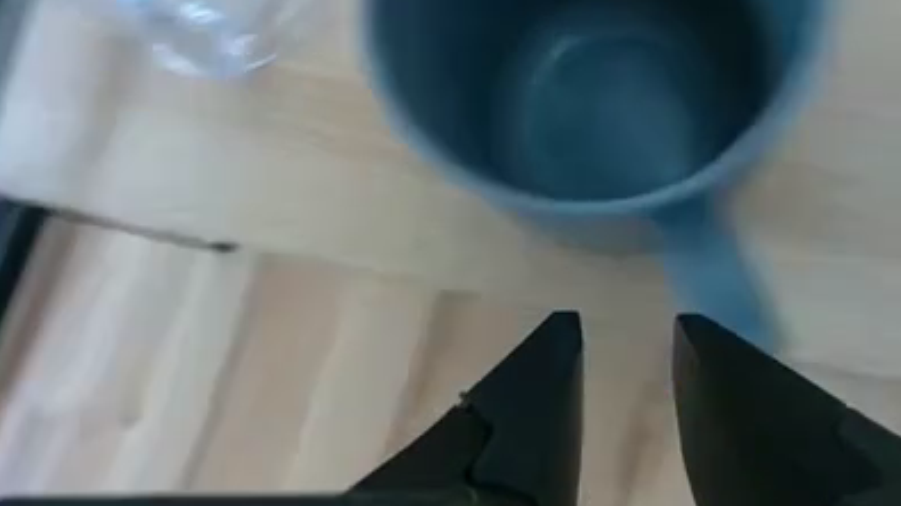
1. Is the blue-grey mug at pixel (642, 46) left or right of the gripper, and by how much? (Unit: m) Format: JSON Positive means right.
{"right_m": 0.013}
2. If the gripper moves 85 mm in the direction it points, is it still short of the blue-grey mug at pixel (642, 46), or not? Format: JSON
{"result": true}
